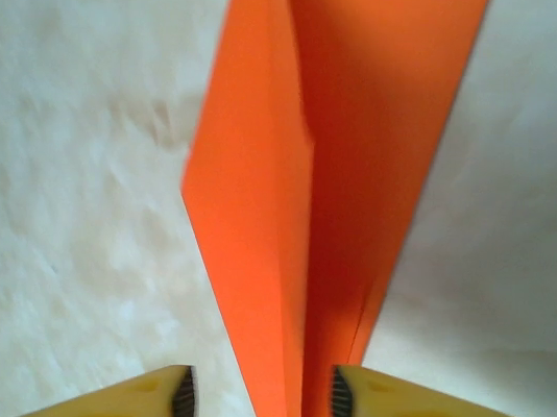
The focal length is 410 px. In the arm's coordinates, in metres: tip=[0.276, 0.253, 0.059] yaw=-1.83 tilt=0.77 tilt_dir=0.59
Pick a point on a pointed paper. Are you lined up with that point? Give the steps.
Pointed paper: at (335, 132)
Spot straight below the gripper: (353, 342)
Gap right in the picture ≈ -0.006 m
Gap up in the picture ≈ 0.069 m
Picture right, in the arm's axes = (cos(yaw), sin(yaw)) = (cos(-1.83), sin(-1.83)) = (-0.256, -0.967)
Picture up, in the arm's axes = (-sin(yaw), cos(yaw)) = (0.967, -0.256)
Move = gap right × picture right + gap up × picture up = -0.006 × (-0.256, -0.967) + 0.069 × (0.967, -0.256) = (0.068, -0.012) m
Goal = tip + move = (0.276, 0.253) + (0.068, -0.012) = (0.344, 0.241) m
Length of the move = √(0.068² + (-0.012)²) = 0.069 m
Lined up (within 0.02 m)? 0.069 ≥ 0.02, so no
